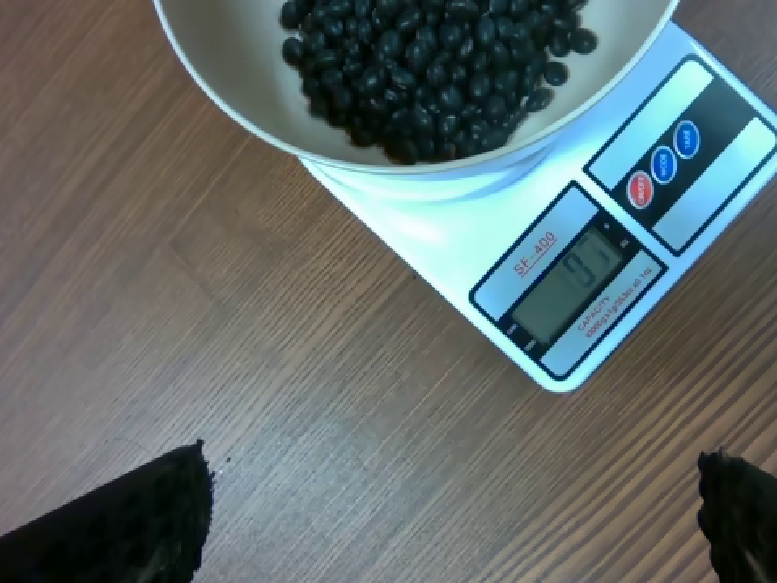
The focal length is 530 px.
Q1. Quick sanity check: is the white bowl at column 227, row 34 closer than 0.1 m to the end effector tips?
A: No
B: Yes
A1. A

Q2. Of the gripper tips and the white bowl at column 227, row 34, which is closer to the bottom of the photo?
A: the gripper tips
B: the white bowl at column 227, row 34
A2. A

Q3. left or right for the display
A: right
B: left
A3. A

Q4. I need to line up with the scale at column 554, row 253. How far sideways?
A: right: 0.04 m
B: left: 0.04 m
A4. A

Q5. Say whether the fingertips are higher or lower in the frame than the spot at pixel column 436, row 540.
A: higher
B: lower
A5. A

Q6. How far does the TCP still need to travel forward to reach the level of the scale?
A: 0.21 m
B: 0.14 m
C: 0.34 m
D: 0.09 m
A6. B

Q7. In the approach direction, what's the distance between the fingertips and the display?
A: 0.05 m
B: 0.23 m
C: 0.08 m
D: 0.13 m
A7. D

